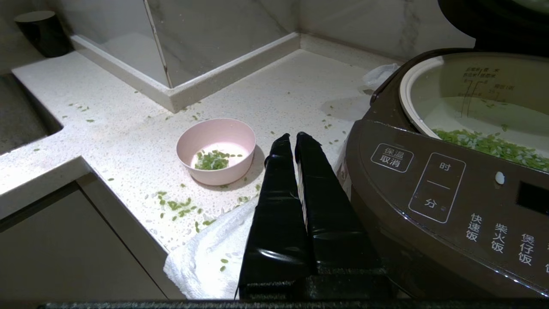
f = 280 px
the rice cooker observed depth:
14.7 cm
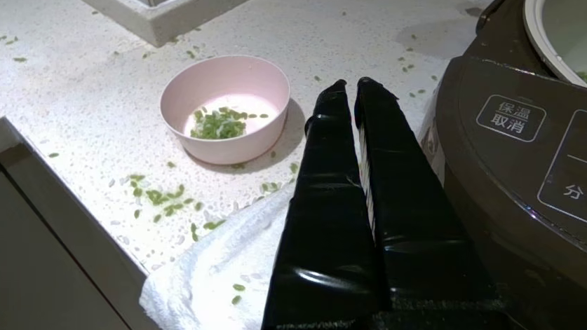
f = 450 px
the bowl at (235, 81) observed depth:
46.0 cm
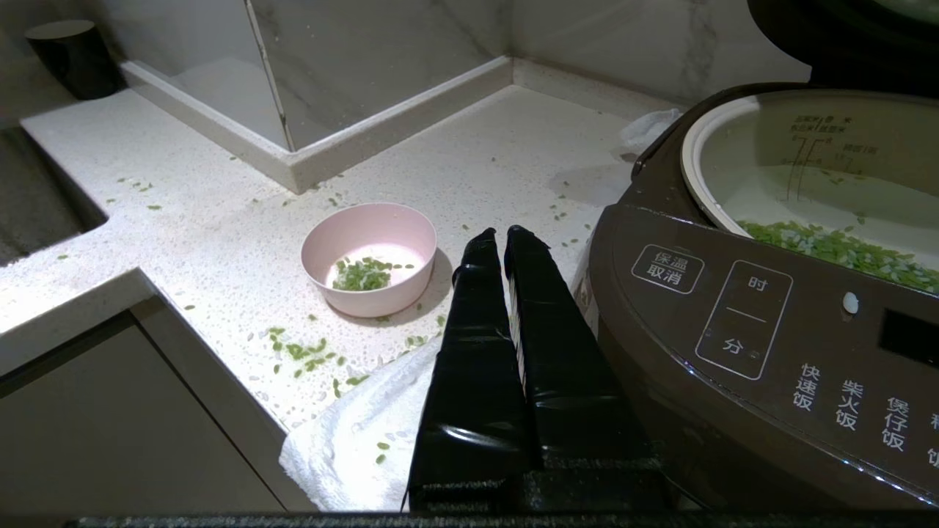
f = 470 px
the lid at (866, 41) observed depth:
30.3 cm
